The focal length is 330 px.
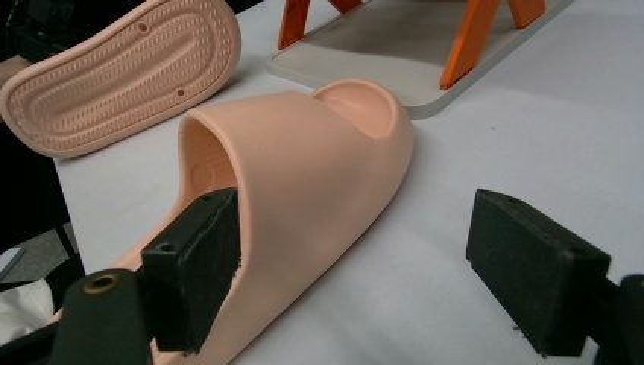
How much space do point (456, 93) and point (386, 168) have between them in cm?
11.5

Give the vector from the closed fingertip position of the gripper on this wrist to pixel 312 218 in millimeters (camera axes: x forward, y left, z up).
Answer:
(44, 13, -10)

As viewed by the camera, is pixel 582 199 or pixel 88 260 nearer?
pixel 582 199

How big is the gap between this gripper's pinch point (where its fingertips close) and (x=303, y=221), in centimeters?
4.6

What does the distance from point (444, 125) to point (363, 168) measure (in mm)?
98

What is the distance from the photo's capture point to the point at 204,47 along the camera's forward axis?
0.35 metres

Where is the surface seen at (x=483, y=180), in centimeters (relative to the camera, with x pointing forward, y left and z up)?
(19.3, -9.5, 0.1)

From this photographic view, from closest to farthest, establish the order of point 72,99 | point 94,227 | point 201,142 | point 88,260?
point 201,142 < point 88,260 < point 94,227 < point 72,99

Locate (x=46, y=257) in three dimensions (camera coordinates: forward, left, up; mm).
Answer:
(1318, 1108, -303)

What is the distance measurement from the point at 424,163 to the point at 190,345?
18.2 cm

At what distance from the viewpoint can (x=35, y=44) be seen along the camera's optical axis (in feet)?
1.20

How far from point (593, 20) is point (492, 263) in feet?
1.05

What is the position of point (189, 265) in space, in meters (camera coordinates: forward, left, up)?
(0.068, 0.027, -0.017)

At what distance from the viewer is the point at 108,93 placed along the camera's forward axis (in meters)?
0.34

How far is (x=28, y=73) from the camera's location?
307 mm

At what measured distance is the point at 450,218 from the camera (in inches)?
7.10

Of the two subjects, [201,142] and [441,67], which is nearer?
[201,142]

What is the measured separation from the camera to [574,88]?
0.749ft

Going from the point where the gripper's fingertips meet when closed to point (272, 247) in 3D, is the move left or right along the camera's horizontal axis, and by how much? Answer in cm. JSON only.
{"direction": "left", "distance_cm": 3.0}

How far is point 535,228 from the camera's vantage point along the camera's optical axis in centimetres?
7.2

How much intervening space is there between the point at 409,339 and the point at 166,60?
34.5 cm

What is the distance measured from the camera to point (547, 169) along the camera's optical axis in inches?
7.33

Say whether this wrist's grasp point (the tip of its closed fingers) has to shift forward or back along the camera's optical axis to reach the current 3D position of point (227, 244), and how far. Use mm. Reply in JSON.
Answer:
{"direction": "back", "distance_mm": 24}

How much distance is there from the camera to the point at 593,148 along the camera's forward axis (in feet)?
0.61

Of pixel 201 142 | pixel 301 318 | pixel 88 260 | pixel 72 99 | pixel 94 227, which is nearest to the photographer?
pixel 301 318

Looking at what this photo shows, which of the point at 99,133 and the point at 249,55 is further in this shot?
the point at 249,55

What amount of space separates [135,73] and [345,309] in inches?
12.74
